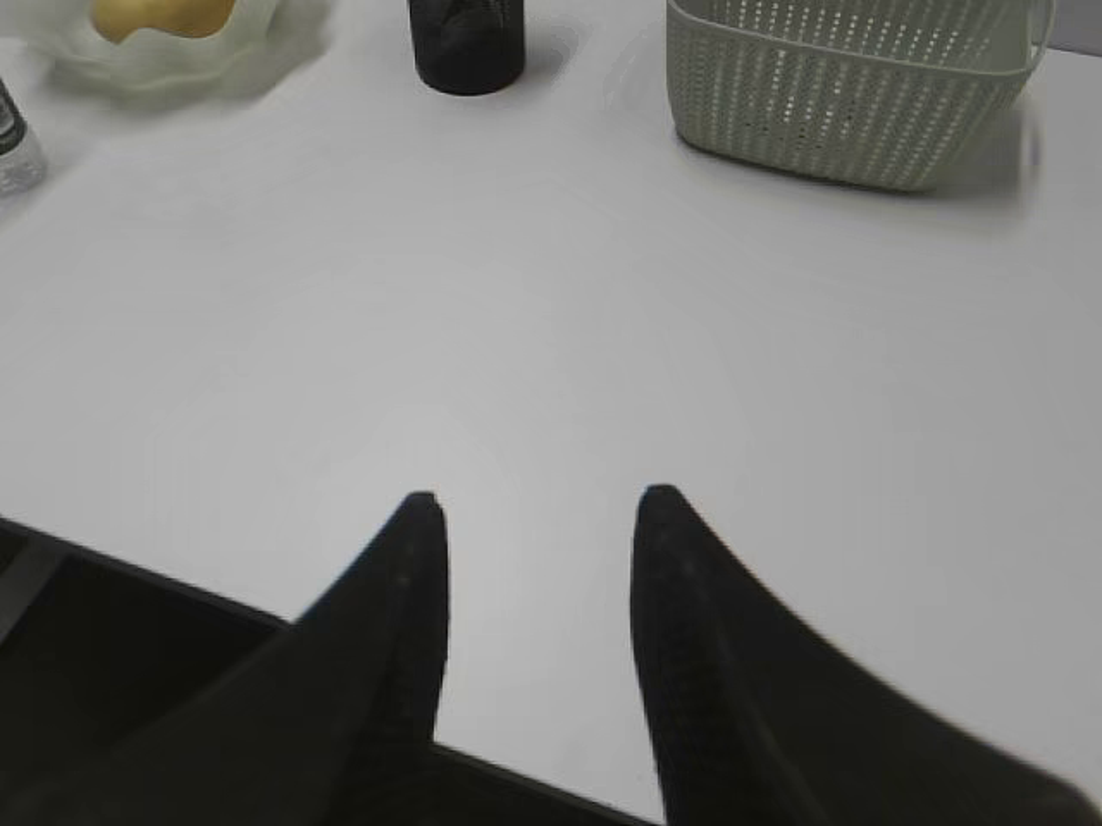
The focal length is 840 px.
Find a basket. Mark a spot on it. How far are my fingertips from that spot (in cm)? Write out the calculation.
Where the fingertips would meet: pixel (545, 559), depth ≈ 12.1 cm
Basket: pixel (844, 85), depth ≈ 45.4 cm
Ahead = object depth − fingertip depth = 45.4 − 12.1 = 33.3 cm
Right of the fingertips ≈ 15.6 cm
Down from the fingertips ≈ -18.4 cm
Distance = √(ahead² + right² + down²) = √(33.3² + 15.6² + (-18.4)²) = 41.1 cm
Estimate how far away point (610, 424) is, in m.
0.41
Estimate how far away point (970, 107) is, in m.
0.45
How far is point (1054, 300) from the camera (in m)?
0.46
